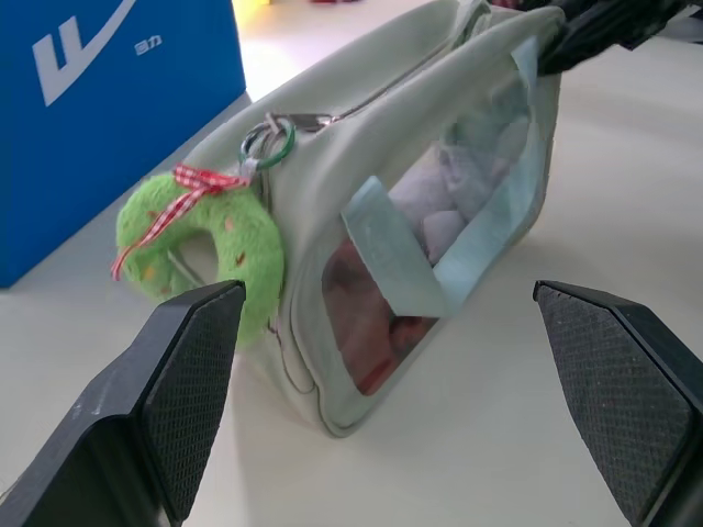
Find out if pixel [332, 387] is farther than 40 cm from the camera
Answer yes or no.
No
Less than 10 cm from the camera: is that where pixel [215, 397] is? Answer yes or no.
Yes
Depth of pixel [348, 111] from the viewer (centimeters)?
About 19.0 cm
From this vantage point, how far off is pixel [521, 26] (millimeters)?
About 210 mm
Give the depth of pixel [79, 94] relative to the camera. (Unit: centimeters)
About 29.9 cm
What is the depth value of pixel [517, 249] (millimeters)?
About 313 mm
